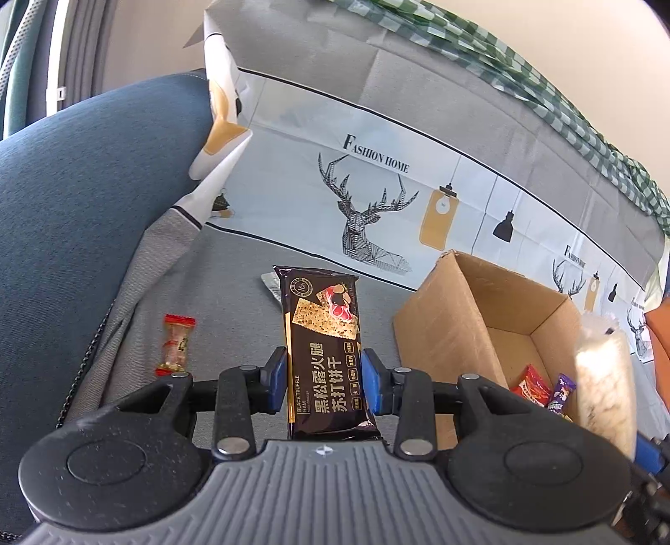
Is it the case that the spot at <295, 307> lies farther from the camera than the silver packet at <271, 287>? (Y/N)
N
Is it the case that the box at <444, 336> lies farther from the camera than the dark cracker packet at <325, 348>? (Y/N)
Y
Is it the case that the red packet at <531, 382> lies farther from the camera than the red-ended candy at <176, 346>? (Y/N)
Y
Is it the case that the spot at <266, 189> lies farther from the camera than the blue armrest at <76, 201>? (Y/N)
Y
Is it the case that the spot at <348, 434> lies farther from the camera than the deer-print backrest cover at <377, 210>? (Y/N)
N
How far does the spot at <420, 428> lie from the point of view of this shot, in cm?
roughly 6.6 centimeters
